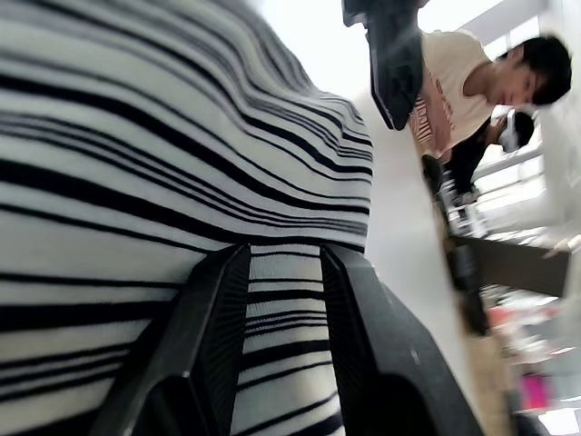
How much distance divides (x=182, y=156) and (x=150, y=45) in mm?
39

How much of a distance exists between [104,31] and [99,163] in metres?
0.044

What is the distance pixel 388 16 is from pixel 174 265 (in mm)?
185

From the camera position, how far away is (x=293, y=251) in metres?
0.122

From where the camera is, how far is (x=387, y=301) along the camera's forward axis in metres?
0.063

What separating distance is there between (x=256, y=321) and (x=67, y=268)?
0.056 meters

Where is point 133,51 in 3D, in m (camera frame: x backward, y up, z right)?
(-0.087, 0.058, -0.050)

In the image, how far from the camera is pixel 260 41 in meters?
0.129

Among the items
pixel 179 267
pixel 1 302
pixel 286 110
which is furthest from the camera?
pixel 286 110

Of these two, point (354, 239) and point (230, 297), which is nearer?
point (230, 297)

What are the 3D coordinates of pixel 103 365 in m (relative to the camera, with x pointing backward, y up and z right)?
(-0.067, -0.032, -0.045)

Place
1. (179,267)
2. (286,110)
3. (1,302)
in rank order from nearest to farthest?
1. (1,302)
2. (179,267)
3. (286,110)

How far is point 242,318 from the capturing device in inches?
3.39

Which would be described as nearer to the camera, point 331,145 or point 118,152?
point 118,152

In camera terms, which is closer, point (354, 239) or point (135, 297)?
point (135, 297)

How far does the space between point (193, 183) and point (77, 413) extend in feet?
0.220

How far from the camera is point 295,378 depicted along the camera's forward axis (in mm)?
98

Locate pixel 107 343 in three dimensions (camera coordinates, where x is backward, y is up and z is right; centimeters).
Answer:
(-6.9, -2.7, -4.5)

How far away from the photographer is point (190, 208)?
8.9 centimetres

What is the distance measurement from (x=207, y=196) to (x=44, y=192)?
0.139 ft

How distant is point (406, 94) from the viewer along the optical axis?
173 mm

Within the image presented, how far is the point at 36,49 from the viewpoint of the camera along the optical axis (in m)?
0.071

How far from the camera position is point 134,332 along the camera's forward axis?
0.071 metres
